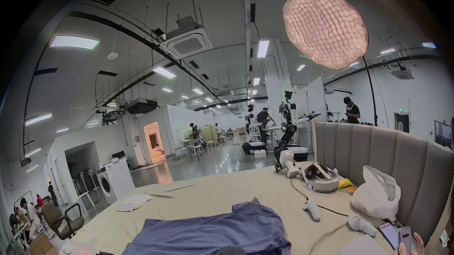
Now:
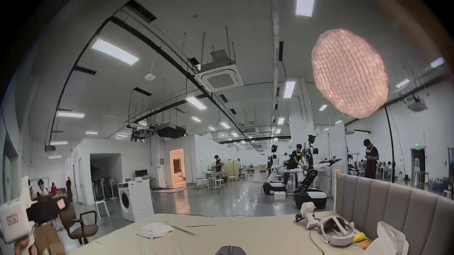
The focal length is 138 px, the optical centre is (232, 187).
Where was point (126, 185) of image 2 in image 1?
[104, 168]
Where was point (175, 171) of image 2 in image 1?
[153, 147]
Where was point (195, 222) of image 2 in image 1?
[173, 186]
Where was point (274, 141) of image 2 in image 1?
[251, 102]
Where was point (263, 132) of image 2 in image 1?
[239, 94]
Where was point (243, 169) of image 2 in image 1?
[221, 133]
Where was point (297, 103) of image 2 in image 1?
[272, 63]
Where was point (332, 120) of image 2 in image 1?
[310, 79]
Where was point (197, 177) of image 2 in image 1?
[175, 148]
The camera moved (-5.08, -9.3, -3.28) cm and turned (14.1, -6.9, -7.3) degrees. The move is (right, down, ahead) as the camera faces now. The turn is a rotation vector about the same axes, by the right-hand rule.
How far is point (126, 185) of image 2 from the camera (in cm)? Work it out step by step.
Match in image 1: (104, 168)
Lens distortion: too large to triangulate
Depth ≈ 230.1 cm
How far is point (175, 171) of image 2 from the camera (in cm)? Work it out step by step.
Match in image 1: (153, 147)
Lens distortion: too large to triangulate
Depth ≈ 814.2 cm
